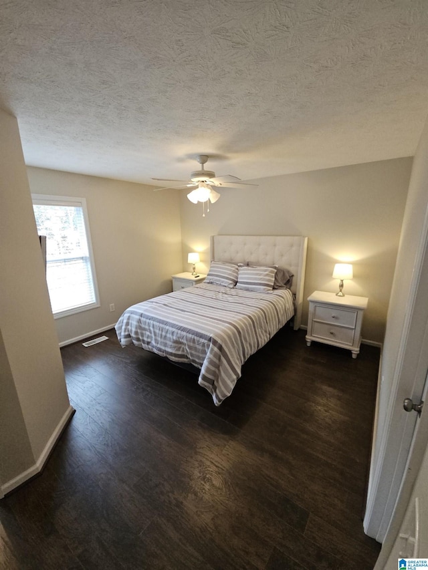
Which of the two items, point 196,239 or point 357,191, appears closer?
point 357,191

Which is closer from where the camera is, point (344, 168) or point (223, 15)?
point (223, 15)

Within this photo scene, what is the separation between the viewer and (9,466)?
1458 millimetres

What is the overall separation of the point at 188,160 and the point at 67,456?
2943mm

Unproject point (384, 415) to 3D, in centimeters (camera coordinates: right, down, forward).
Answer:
(102, 78, 137)

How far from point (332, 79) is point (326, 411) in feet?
7.84

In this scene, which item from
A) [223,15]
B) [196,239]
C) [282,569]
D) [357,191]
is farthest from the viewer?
[196,239]

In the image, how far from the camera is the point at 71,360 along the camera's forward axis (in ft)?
9.52

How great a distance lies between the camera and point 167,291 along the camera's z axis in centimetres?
481

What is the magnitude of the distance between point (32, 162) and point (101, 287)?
178 cm

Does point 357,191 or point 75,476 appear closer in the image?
point 75,476

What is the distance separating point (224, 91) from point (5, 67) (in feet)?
3.49

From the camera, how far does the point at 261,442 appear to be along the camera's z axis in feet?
5.79

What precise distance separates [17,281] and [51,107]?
113cm

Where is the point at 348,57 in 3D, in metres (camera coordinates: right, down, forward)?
(0.60, -1.01, 1.03)

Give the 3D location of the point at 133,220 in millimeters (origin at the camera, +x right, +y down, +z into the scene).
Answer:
(-1379, -1110, 3936)

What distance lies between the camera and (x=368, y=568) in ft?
3.60

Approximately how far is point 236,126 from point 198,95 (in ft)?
1.62

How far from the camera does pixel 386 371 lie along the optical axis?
72.1 inches

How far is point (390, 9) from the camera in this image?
0.79 metres

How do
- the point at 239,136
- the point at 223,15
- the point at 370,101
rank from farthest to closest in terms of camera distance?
the point at 239,136
the point at 370,101
the point at 223,15

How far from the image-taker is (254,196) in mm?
3758

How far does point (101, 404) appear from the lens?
7.11 feet
